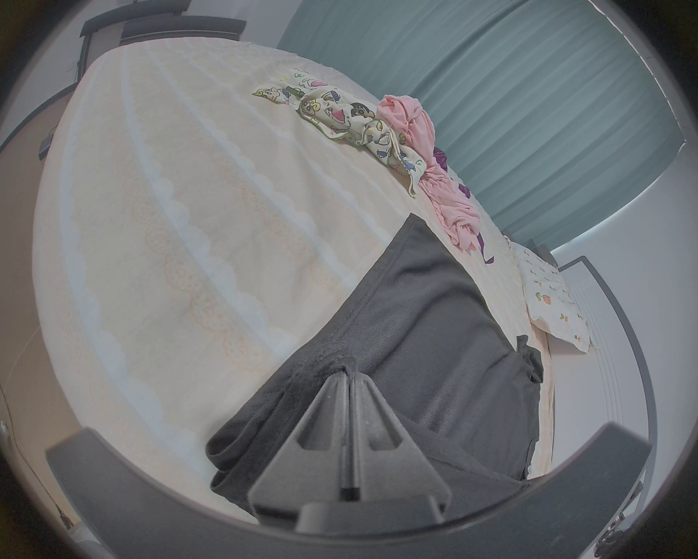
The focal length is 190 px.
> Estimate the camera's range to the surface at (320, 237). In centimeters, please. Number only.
15.8
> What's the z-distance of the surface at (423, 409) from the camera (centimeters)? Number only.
13.0
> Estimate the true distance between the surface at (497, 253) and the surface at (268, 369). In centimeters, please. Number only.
78.1
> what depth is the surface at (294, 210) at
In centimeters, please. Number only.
15.3
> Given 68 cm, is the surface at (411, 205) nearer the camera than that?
Yes
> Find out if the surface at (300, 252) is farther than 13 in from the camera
No
